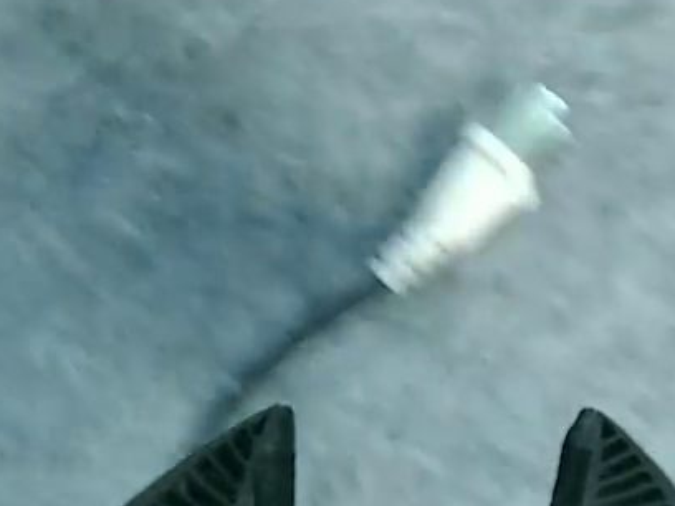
The 3D distance between the spot at pixel [601, 353] and the spot at pixel [470, 174] comes to 0.05 m.
The camera is separated from the spot at pixel [73, 96] by 0.18 m.
Looking through the camera, the white two-prong plug at [475, 195] is about 0.17 m away.
Seen from the camera, the spot at pixel [96, 435] lies at a depth of 0.18 m.
The camera is separated from the spot at pixel [81, 93] by 0.18 m.
Relative to the camera, the spot at pixel [601, 353] sits at a depth of 0.17 m.
